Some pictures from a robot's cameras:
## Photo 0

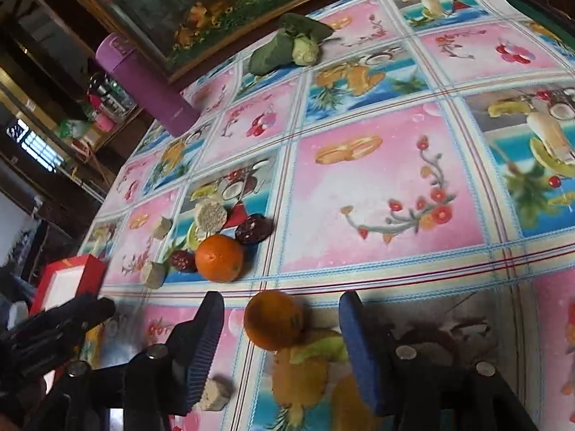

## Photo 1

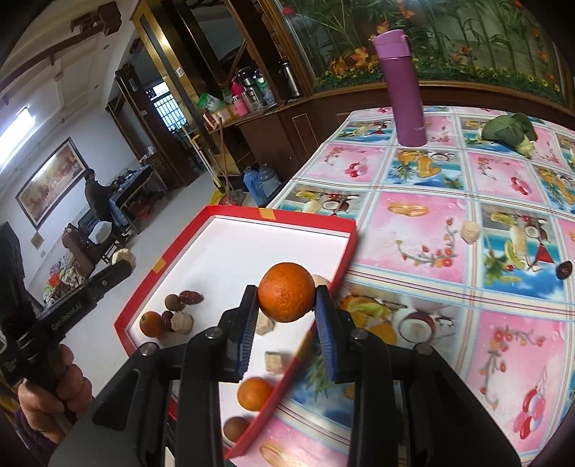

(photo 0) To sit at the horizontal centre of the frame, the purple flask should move right.
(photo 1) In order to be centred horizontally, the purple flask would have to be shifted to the left.
